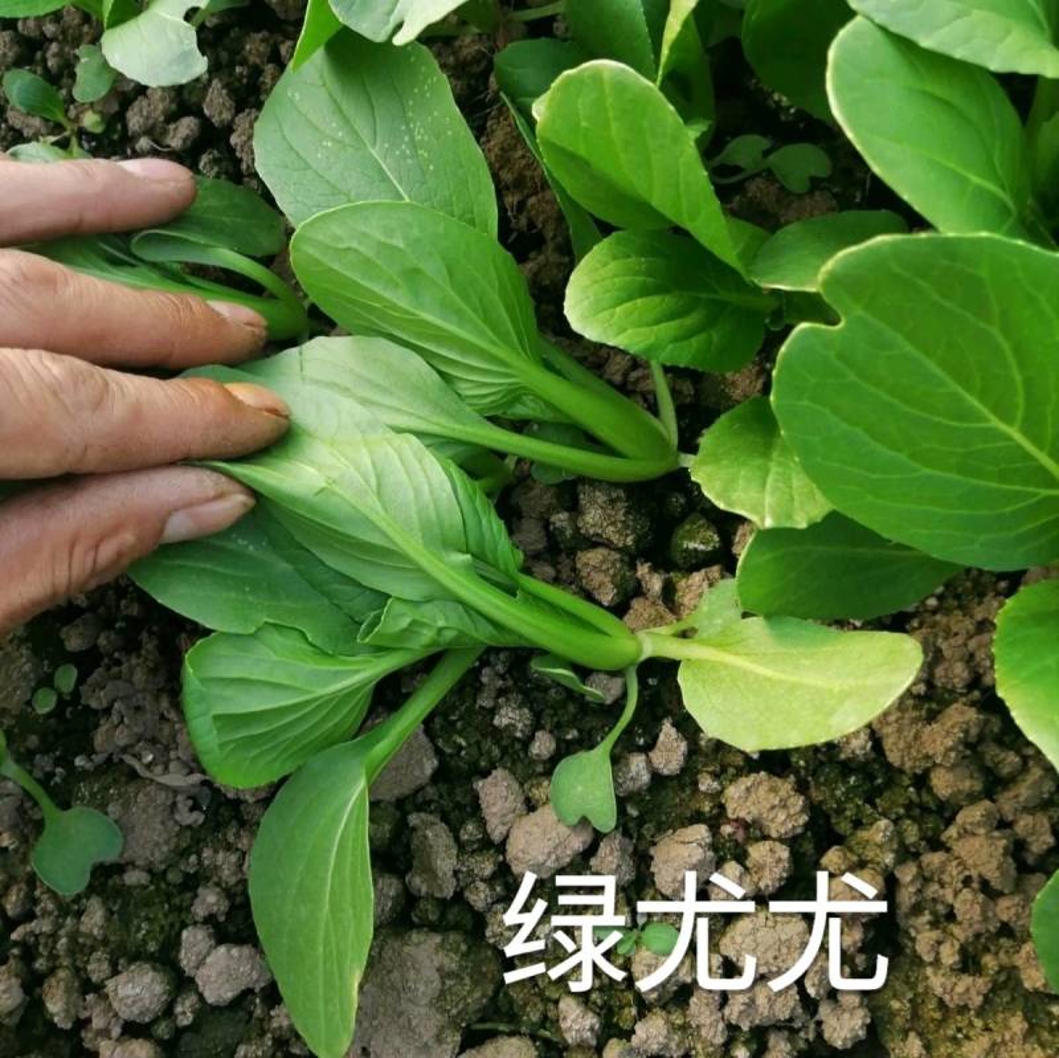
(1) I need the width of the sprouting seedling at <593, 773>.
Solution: about 0.9 cm
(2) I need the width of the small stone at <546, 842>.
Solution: about 1.4 cm
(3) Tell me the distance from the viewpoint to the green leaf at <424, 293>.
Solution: about 26.2 cm
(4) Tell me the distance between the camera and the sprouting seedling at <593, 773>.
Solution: about 27.5 cm
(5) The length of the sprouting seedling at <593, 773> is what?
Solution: about 2.5 cm
